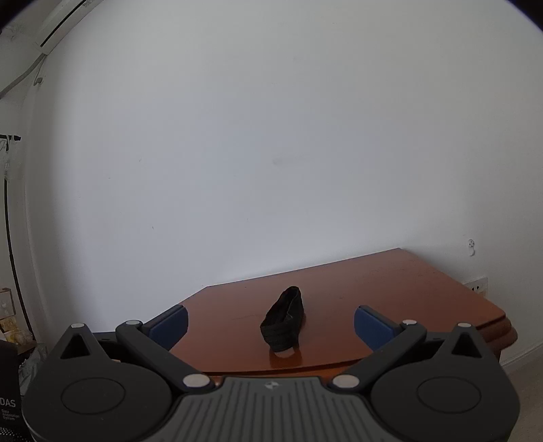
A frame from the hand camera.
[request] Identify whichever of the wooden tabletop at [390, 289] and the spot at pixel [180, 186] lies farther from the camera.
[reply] Comparing the wooden tabletop at [390, 289] with the spot at pixel [180, 186], the object at greater depth is the spot at pixel [180, 186].
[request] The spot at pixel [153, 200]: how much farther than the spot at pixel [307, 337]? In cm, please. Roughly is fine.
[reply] The extra depth of the spot at pixel [153, 200] over the spot at pixel [307, 337] is 41 cm.
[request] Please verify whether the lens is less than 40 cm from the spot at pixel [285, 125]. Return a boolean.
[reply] False
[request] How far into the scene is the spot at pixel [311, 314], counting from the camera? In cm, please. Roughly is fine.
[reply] Along the camera's viewing axis, the spot at pixel [311, 314] is 31 cm out.
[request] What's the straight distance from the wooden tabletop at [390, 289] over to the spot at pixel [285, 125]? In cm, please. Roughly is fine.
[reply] Straight-line distance, the wooden tabletop at [390, 289] to the spot at pixel [285, 125]: 44 cm.
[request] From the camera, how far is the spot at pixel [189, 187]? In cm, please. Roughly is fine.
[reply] The spot at pixel [189, 187] appears at a camera distance of 63 cm.
